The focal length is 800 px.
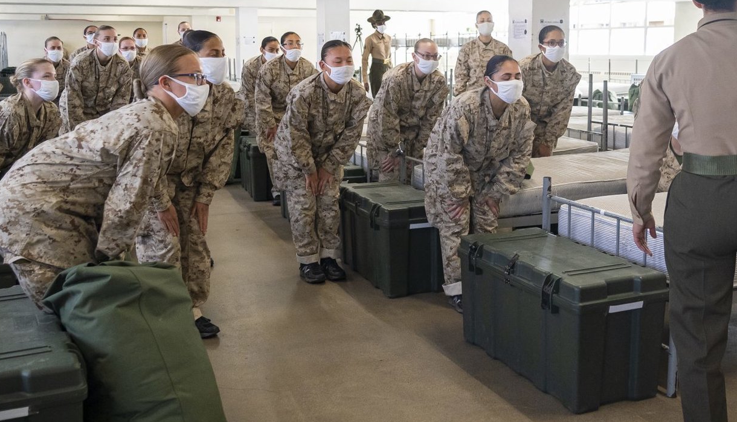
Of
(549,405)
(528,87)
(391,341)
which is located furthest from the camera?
(528,87)

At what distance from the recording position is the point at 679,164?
575 cm

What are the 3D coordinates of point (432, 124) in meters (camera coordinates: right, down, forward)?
(0.53, -0.71, 6.55)

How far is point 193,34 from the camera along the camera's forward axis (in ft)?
15.4

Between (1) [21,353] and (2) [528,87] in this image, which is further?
(2) [528,87]

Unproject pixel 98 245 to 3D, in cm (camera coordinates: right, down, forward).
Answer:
(-100, 13, 303)

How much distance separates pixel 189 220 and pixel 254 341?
77cm

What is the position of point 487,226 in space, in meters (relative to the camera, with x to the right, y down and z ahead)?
(0.74, 0.09, 4.92)

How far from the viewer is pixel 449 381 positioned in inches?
153

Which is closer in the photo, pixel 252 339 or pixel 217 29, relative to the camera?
pixel 252 339

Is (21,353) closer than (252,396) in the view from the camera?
Yes

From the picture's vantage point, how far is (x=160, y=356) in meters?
2.75

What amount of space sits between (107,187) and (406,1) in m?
18.6

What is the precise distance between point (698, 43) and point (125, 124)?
6.84 feet

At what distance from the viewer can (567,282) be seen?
3.35 metres

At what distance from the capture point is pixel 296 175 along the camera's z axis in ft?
18.3

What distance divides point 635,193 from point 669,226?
169mm

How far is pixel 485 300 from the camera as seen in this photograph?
13.5 ft

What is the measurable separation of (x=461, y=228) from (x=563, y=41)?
8.71 ft

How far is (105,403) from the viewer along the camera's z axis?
2.77 meters

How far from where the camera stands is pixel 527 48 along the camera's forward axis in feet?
26.7

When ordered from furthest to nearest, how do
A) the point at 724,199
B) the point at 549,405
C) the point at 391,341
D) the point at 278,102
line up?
the point at 278,102 → the point at 391,341 → the point at 549,405 → the point at 724,199

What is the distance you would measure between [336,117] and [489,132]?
1234mm
